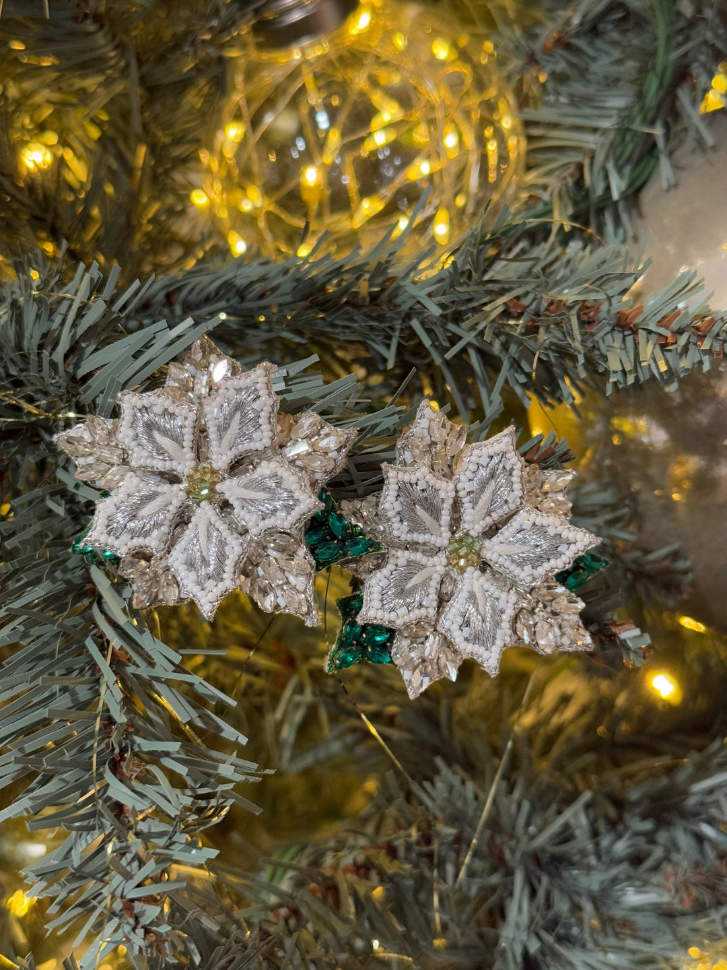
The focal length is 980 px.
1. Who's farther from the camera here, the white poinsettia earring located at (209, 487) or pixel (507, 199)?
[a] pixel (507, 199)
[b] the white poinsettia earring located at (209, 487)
[a] pixel (507, 199)
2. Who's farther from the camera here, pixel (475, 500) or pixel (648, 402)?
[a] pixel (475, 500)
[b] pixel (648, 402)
[b] pixel (648, 402)
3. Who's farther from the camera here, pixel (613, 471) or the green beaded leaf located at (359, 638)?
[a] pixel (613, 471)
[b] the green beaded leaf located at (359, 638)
[a] pixel (613, 471)
